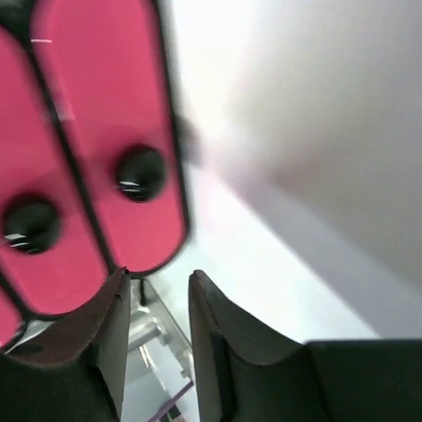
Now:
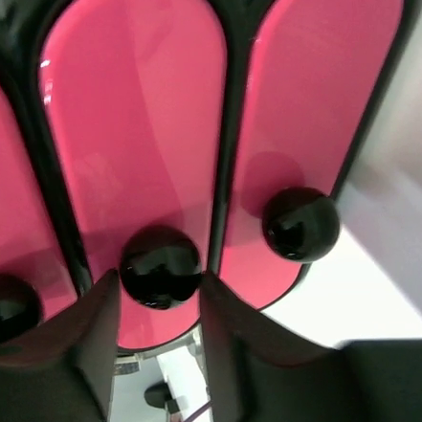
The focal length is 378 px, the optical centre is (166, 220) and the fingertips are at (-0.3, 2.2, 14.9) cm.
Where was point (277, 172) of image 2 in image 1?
[111, 134]
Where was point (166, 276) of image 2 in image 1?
[37, 229]
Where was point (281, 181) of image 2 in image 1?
[118, 141]
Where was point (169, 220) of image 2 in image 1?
[32, 186]
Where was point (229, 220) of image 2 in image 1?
[87, 179]
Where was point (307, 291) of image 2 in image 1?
[204, 247]
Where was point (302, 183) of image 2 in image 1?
[138, 140]
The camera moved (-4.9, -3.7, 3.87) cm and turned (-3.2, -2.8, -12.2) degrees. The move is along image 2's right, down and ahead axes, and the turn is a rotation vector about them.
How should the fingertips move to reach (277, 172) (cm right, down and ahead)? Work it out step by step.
Match in image 1: (111, 134)
Lens distortion: small
Without the rotation = (111, 134) rotated by (3.2, 2.8, 12.2) degrees = (151, 104)
Disparity in x = 151 − 277 = -126 px
Pixels from centre = 151 − 166 = -15 px
Depth = (focal length × move right − pixels from centre × move ahead) ÷ disparity = (378 × (-4.9) − (-15) × 3.87) ÷ (-126) = (-1852.2 − (-58.05)) ÷ (-126) = -1794.15 ÷ (-126) = 14.2 cm
Right of the camera = (x − centre x) × depth ÷ focal length = (277 − 166) × 14.2 ÷ 378 = 4.2 cm
Down from the camera = (y − centre y) × depth ÷ focal length = (172 − 220) × 14.2 ÷ 378 = -1.8 cm
From the fingertips = (right, down, depth) − fingertips = (4.2, -1.8, 14.2) − (-0.3, 2.2, 14.9) = (4.5, -4.0, -0.7) cm
Between the fingers? no
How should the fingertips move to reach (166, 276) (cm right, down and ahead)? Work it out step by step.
Match in image 1: (37, 229)
Lens distortion: small
Without the rotation = (37, 229) rotated by (3.2, 2.8, 12.2) degrees = (60, 183)
Disparity in x = 60 − 166 = -106 px
Pixels from centre = 60 − 166 = -106 px
Depth = (focal length × move right − pixels from centre × move ahead) ÷ disparity = (378 × (-4.9) − (-106) × 3.87) ÷ (-106) = (-1852.2 − (-410.22)) ÷ (-106) = -1441.98 ÷ (-106) = 13.6 cm
Right of the camera = (x − centre x) × depth ÷ focal length = (166 − 166) × 13.6 ÷ 378 = 0.0 cm
Down from the camera = (y − centre y) × depth ÷ focal length = (276 − 220) × 13.6 ÷ 378 = 2.0 cm
From the fingertips = (right, down, depth) − fingertips = (0.0, 2.0, 13.6) − (-0.3, 2.2, 14.9) = (0.3, -0.2, -1.3) cm
Between the fingers? maybe
